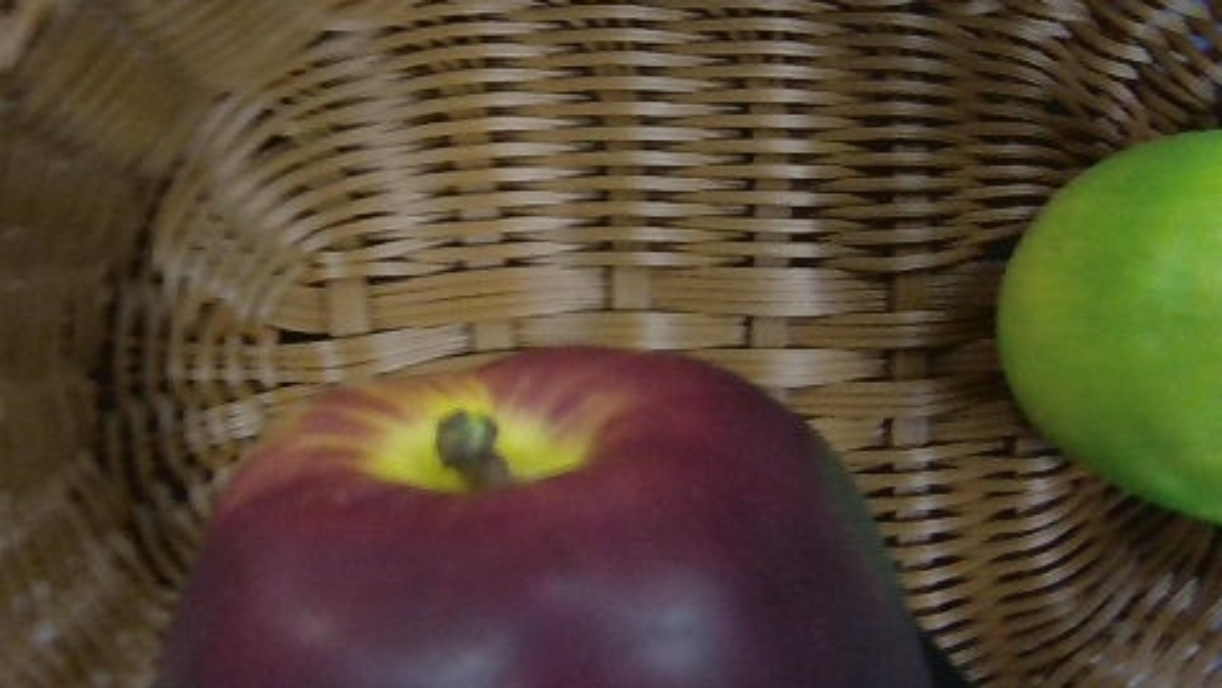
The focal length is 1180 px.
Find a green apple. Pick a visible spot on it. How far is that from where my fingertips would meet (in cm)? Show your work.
Where the fingertips would meet: at (540, 640), depth ≈ 16.0 cm
Green apple: at (1129, 304), depth ≈ 20.5 cm
Ahead = object depth − fingertip depth = 20.5 − 16.0 = 4.5 cm
Right of the fingertips ≈ 10.5 cm
Down from the fingertips ≈ -4.2 cm
Distance = √(ahead² + right² + down²) = √(4.5² + 10.5² + (-4.2)²) = 12.2 cm
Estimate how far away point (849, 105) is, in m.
0.244
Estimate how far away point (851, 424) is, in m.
0.246
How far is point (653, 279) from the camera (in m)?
0.239
